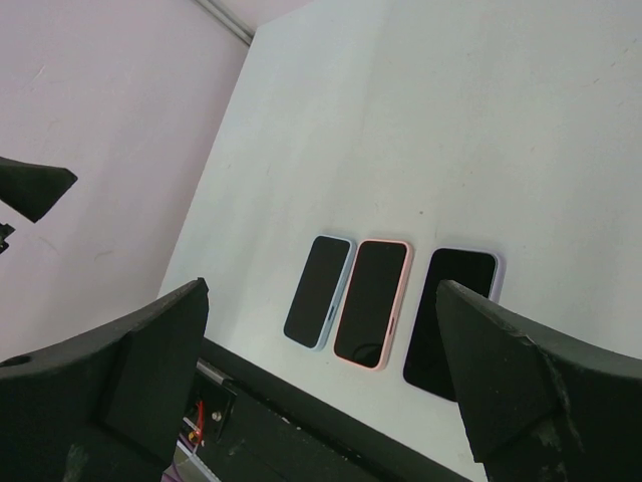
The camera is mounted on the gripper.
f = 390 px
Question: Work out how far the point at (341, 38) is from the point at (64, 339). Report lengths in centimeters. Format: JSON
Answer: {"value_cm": 77.8}

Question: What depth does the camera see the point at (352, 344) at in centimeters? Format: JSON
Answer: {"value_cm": 45.6}

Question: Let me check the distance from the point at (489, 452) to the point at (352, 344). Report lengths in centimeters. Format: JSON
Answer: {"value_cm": 35.8}

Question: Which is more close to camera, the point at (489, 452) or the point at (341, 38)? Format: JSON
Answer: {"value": "point at (489, 452)"}

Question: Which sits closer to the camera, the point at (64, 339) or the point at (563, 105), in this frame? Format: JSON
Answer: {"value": "point at (563, 105)"}

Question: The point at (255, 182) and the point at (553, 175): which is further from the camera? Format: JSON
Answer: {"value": "point at (255, 182)"}

